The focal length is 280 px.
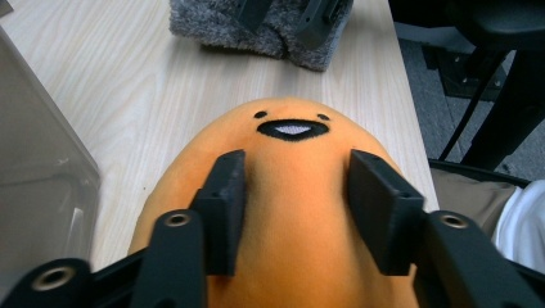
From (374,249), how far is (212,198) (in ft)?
0.148

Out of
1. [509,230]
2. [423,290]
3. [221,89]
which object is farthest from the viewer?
[509,230]

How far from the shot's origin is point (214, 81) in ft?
0.825

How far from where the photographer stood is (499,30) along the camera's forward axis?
0.801 feet

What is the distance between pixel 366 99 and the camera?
9.69 inches

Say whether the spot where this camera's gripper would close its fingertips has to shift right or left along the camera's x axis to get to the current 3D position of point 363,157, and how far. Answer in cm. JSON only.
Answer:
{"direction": "right", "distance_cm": 1.9}

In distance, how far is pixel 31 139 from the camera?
128 mm

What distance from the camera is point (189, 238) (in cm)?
6.0

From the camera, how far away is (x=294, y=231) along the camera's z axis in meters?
0.075

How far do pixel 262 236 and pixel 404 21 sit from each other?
53.62 inches

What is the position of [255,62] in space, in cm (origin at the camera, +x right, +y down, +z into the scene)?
(-1.7, -8.8, 26.7)

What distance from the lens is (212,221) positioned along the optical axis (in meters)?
0.069

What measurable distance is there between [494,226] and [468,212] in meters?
0.025

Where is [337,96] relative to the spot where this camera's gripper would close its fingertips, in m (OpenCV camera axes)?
(0.048, -0.058, 0.133)

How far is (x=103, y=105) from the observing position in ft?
0.760

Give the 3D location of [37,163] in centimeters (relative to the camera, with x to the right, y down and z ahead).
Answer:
(-11.4, 0.5, 13.5)

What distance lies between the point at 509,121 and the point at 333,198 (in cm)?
44.8

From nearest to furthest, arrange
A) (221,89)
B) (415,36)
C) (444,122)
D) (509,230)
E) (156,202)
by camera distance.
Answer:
(156,202) < (221,89) < (509,230) < (444,122) < (415,36)

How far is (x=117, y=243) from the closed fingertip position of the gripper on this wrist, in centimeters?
13.0

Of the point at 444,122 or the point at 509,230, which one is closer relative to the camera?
the point at 509,230

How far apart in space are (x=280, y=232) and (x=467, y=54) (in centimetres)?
160.6

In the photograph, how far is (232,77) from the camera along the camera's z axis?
255 millimetres

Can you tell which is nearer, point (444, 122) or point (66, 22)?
point (66, 22)

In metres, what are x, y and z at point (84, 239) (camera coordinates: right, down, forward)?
(-0.117, 0.053, 0.172)

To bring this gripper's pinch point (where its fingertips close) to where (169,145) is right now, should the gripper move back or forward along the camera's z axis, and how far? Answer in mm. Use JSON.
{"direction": "forward", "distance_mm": 99}

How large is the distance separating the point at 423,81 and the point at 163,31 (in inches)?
48.39
